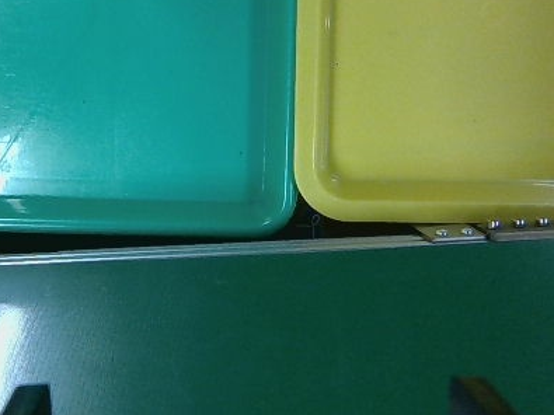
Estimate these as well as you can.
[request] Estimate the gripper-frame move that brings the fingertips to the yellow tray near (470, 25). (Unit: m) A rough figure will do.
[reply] 0.17 to the right; 0.12 up; 0.29 forward
